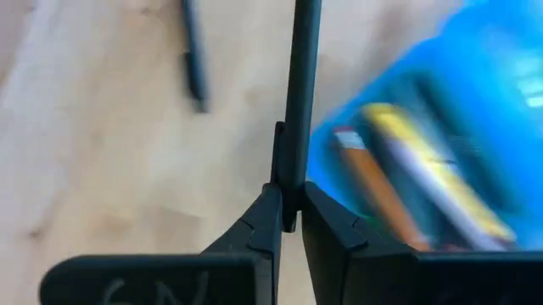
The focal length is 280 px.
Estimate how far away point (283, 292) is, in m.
0.187
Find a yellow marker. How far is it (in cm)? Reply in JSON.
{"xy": [473, 219], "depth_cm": 19.8}
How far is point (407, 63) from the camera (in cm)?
18.1
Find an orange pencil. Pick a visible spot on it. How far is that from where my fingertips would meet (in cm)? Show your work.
Where the fingertips would meet: at (297, 198), depth ≈ 10.9 cm
Orange pencil: at (368, 173), depth ≈ 19.1 cm
Forward = object depth - fingertip depth = 19.1 - 10.9 = 8.2 cm
Right of the fingertips ≈ 5.7 cm
Down from the fingertips ≈ -0.4 cm
Straight-line distance = √(forward² + right² + down²) = √(8.2² + 5.7² + (-0.4)²) = 10.0 cm
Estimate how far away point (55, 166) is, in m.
0.163
